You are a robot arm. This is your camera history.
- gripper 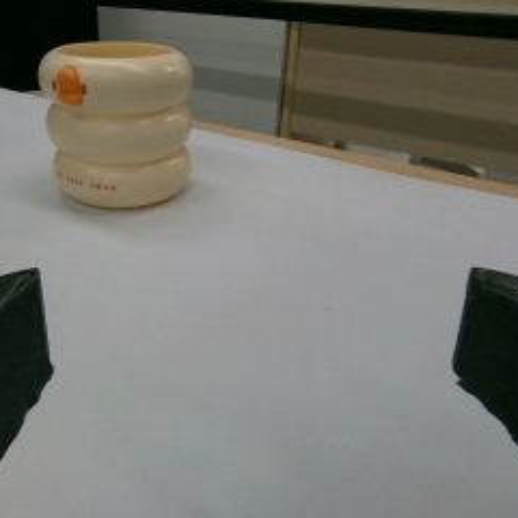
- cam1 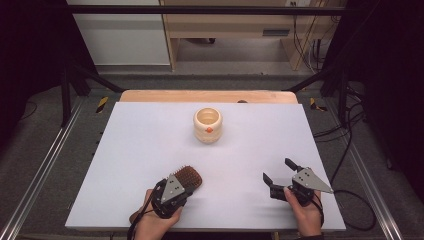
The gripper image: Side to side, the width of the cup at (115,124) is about 3.8 inches.
